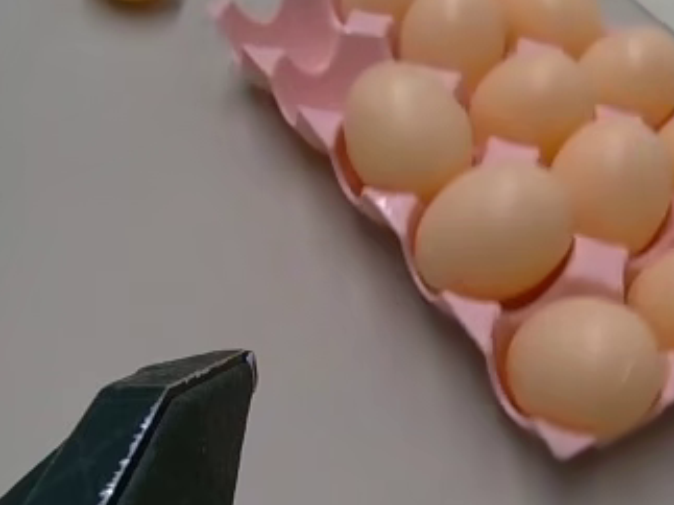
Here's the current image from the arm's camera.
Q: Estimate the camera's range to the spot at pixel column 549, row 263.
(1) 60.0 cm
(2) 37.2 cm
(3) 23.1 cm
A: (3)
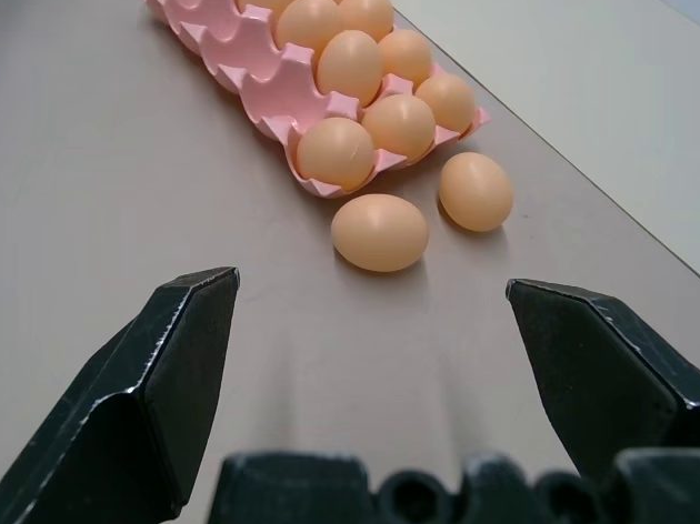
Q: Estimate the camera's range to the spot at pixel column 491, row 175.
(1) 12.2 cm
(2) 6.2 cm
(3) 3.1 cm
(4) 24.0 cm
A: (4)
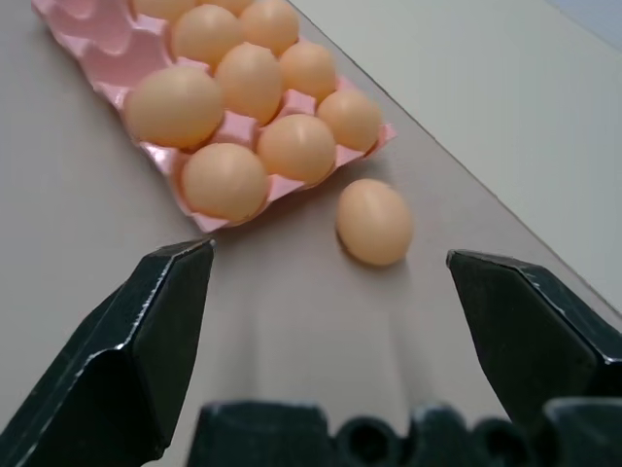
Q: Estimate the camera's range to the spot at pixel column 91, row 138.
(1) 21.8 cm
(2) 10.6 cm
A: (1)
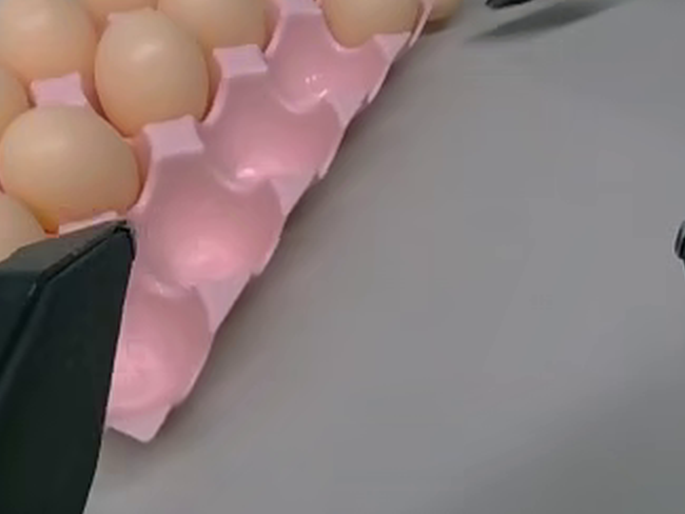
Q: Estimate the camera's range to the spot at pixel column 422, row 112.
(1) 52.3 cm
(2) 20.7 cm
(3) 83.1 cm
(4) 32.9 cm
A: (4)
